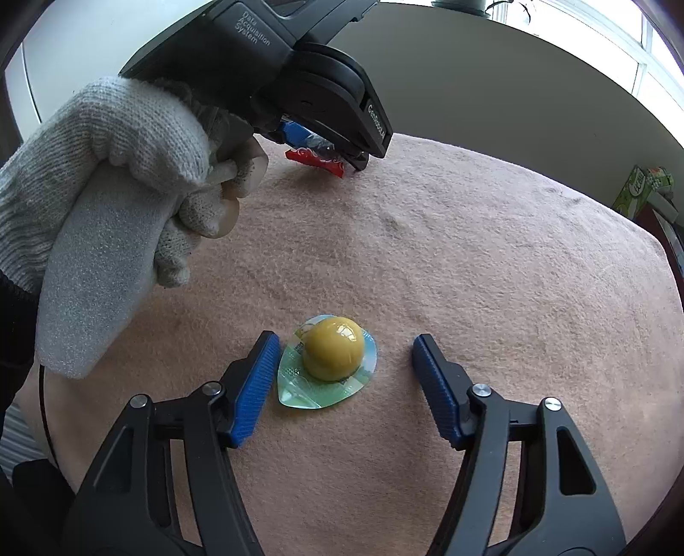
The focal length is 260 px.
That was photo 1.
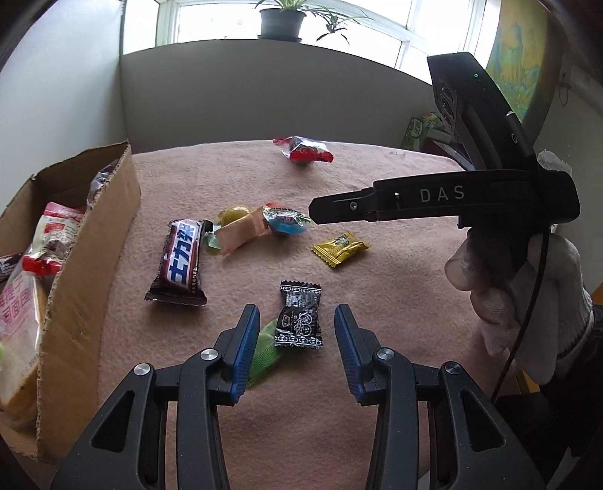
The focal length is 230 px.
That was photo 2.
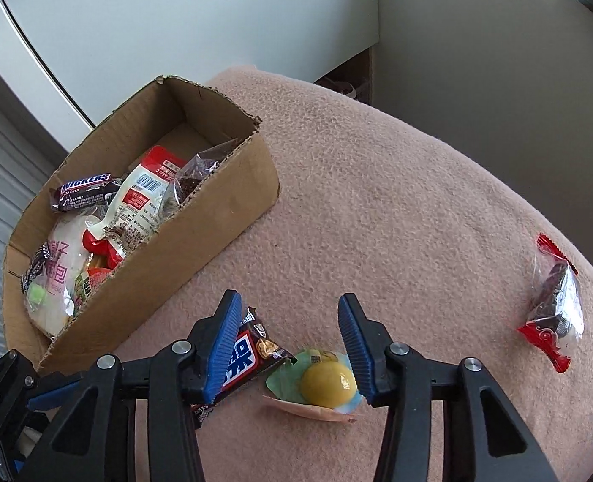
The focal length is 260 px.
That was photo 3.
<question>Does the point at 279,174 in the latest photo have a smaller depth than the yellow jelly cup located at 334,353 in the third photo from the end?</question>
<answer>No.</answer>
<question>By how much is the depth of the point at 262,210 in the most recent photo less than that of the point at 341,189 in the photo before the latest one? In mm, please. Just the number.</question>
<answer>94</answer>
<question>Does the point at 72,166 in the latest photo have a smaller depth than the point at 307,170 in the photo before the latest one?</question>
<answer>Yes.</answer>
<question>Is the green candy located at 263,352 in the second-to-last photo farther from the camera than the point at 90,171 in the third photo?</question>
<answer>No.</answer>
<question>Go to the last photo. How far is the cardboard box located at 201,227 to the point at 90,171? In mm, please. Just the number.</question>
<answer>173</answer>
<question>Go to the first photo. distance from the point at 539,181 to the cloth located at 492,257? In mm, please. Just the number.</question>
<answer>139</answer>
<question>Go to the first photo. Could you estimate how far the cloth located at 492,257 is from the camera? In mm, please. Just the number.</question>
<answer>148</answer>
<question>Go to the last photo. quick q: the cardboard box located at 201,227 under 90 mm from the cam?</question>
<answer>No.</answer>
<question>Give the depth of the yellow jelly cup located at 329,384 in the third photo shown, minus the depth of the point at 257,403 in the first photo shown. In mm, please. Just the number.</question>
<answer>26</answer>
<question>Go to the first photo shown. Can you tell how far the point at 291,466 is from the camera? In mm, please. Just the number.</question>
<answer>86</answer>
